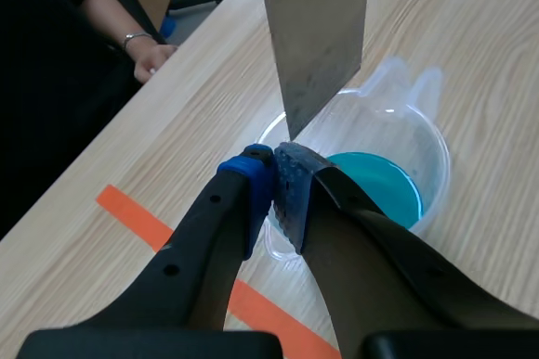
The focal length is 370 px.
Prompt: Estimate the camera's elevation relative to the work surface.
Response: About 0.243 metres.

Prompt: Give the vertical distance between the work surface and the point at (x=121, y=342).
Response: About 0.201 metres.

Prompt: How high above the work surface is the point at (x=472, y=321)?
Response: About 0.175 metres.

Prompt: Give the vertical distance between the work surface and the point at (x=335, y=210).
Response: About 0.160 metres.

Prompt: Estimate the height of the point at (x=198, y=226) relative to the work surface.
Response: About 0.176 metres.

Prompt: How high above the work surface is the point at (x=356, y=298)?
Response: About 0.153 metres.

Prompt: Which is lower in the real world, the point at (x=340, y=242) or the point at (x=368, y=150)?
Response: The point at (x=368, y=150).

